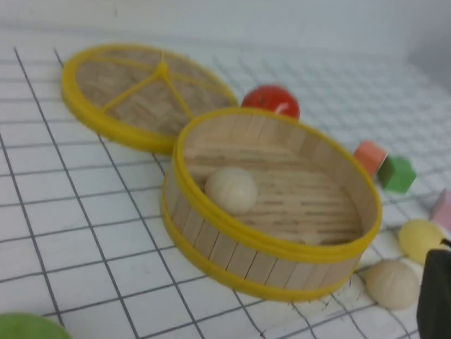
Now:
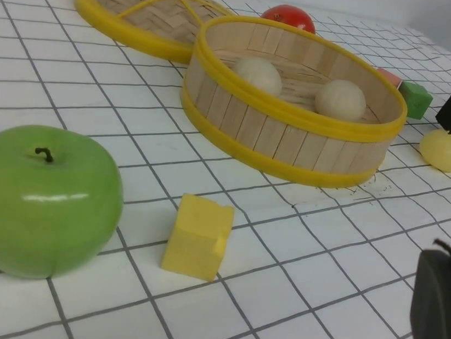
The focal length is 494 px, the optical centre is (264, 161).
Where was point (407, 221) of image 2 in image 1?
[377, 337]
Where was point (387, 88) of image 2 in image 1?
[365, 183]
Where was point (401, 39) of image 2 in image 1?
[396, 84]
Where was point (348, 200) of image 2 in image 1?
[319, 317]
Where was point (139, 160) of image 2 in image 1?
[111, 293]
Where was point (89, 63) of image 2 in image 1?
[71, 171]
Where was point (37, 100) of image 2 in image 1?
[15, 229]
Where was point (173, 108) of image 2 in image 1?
[151, 218]
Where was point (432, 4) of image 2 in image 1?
[431, 40]
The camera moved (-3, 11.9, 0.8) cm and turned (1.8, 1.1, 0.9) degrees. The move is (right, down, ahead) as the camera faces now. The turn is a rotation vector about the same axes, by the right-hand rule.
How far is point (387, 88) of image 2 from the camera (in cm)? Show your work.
Same point in image 1: (365, 183)
Lens distortion: small
Corrected for the turn = (365, 183) rotated by (-1.8, -1.1, -0.9) degrees = (356, 197)
Shift in y = 197 - 88 = 109 px
Pixels from centre = 197 - 161 = 36 px
Depth = (focal length * move down - pixels from centre * move ahead) / shift = (494 * 11.9 - 36 * 0.8) / 109 = (5878.6 - 28.8) / 109 = 5849.8 / 109 = 53.7 cm
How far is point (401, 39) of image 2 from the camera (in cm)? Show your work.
Same point in image 1: (396, 84)
Lens distortion: small
Corrected for the turn = (396, 84) rotated by (-1.8, -1.1, -0.9) degrees = (384, 98)
Shift in y = 98 - 39 = 59 px
Pixels from centre = 98 - 161 = -63 px
Depth = (focal length * move down - pixels from centre * move ahead) / shift = (494 * 11.9 - (-63) * 0.8) / 59 = (5878.6 - (-50.4)) / 59 = 5929 / 59 = 100.5 cm
